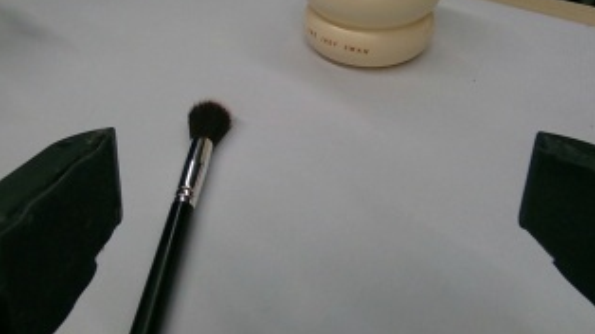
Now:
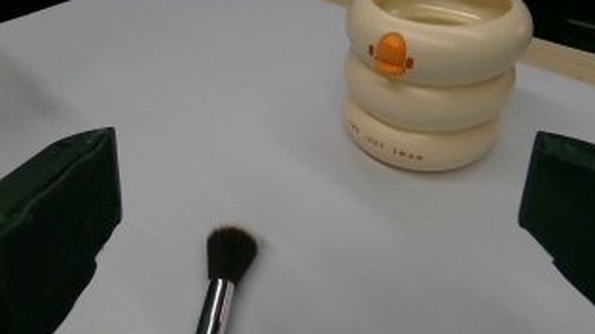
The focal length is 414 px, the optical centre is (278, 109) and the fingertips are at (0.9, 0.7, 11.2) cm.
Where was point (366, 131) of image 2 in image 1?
[322, 33]
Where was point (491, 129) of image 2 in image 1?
[426, 28]
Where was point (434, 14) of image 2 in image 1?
out of view
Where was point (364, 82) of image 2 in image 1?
out of view
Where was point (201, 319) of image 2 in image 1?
[185, 166]
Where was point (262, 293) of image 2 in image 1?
[237, 156]
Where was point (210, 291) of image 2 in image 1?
[192, 146]
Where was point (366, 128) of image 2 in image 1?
[322, 30]
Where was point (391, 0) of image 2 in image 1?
out of view
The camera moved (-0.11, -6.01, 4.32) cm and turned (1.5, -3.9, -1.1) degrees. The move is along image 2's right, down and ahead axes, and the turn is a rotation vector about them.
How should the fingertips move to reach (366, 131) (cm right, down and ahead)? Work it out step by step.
In image 1: (322, 33)
Lens distortion: small
Corrected for the turn = (322, 33) rotated by (-1.5, 3.9, 1.1) degrees = (352, 45)
Parallax in y = 45 - 131 = -86 px
Pixels from centre = 45 - 109 = -64 px
Depth = (focal length * move down - pixels from centre * move ahead) / parallax = (414 * (-6.01) - (-64) * 4.32) / (-86) = (-2488.14 - (-276.48)) / (-86) = -2211.66 / (-86) = 25.7 cm
Right of the camera = (x - centre x) * depth / focal length = (366 - 278) * 25.7 / 414 = 5.5 cm
Down from the camera = (y - centre y) * depth / focal length = (131 - 109) * 25.7 / 414 = 1.4 cm
Offset = (right, down, depth) - fingertips = (5.5, 1.4, 25.7) - (0.9, 0.7, 11.2) = (4.6, 0.7, 14.5) cm
Between the fingers? no
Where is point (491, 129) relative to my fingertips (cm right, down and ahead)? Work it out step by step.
In image 1: (426, 28)
Lens distortion: small
Corrected for the turn = (426, 28) rotated by (-1.5, 3.9, 1.1) degrees = (459, 40)
Parallax in y = 40 - 129 = -89 px
Pixels from centre = 40 - 109 = -69 px
Depth = (focal length * move down - pixels from centre * move ahead) / parallax = (414 * (-6.01) - (-69) * 4.32) / (-89) = (-2488.14 - (-298.08)) / (-89) = -2190.06 / (-89) = 24.6 cm
Right of the camera = (x - centre x) * depth / focal length = (491 - 278) * 24.6 / 414 = 12.7 cm
Down from the camera = (y - centre y) * depth / focal length = (129 - 109) * 24.6 / 414 = 1.2 cm
Offset = (right, down, depth) - fingertips = (12.7, 1.2, 24.6) - (0.9, 0.7, 11.2) = (11.8, 0.5, 13.4) cm
Between the fingers? no
